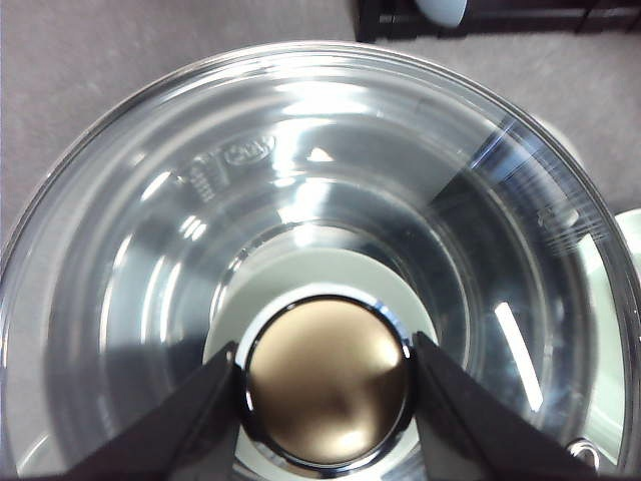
<question>What distance is the spot at (x=294, y=409) from the camera at?</question>
<answer>About 8.7 centimetres.</answer>
<question>How far is the spot at (x=568, y=326) away from the spot at (x=294, y=409)?</question>
<answer>approx 15.4 centimetres</answer>
<question>Could you estimate how far the spot at (x=210, y=412) is from the camera?</question>
<answer>Roughly 8.6 centimetres from the viewpoint.</answer>
<question>The spot at (x=221, y=397) is how far from the camera?</question>
<answer>Maybe 9.4 centimetres.</answer>
<question>How far back from the lens is the spot at (x=568, y=326)?</question>
<answer>I'd say 19.6 centimetres.</answer>
<question>What is the true 3D distance from the spot at (x=164, y=220) to the spot at (x=210, y=412)?</question>
<answer>Estimated: 14.8 centimetres.</answer>
<question>What's the camera's distance to the spot at (x=164, y=220)?</question>
<answer>Depth: 21.6 centimetres.</answer>
<question>Could you figure out which of the spot at (x=430, y=393) and the spot at (x=47, y=204) is farther away?</question>
<answer>The spot at (x=47, y=204) is further.</answer>
